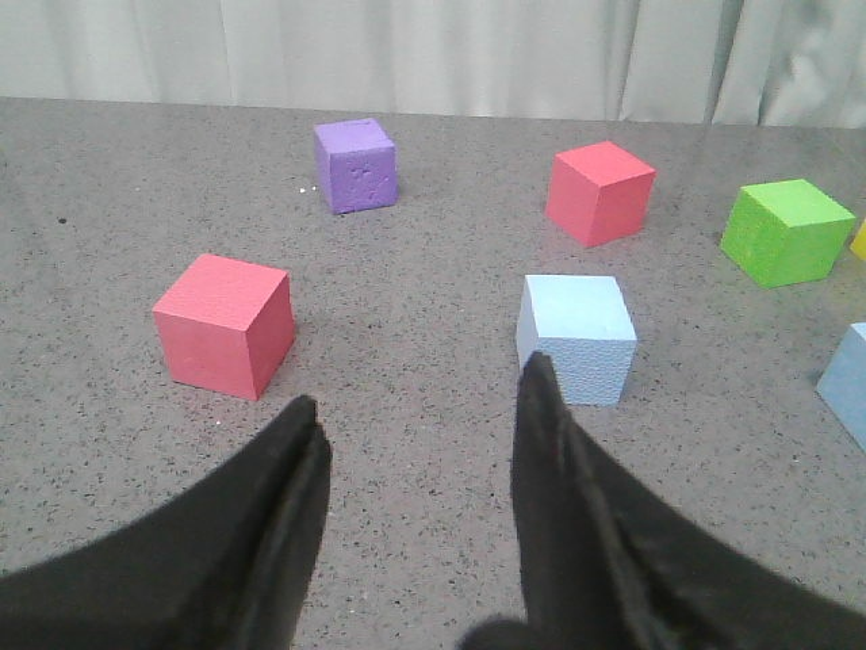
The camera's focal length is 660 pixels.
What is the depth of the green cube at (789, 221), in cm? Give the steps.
Real size: about 9.3 cm
Edges: (758, 282), (809, 182)
Apparent size = sqrt((809 - 758)^2 + (282 - 182)^2) = 112 px
Depth = focal length * real size / apparent size = 660 * 9.3 / 112 = 54.8 cm
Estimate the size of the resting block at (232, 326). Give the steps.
Real size: about 9.4 cm
Edges: (153, 308), (293, 341)
Apparent size = sqrt((293 - 153)^2 + (341 - 308)^2) = 144 px
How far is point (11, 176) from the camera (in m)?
0.630
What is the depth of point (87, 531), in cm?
35.0
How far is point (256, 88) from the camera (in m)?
0.759
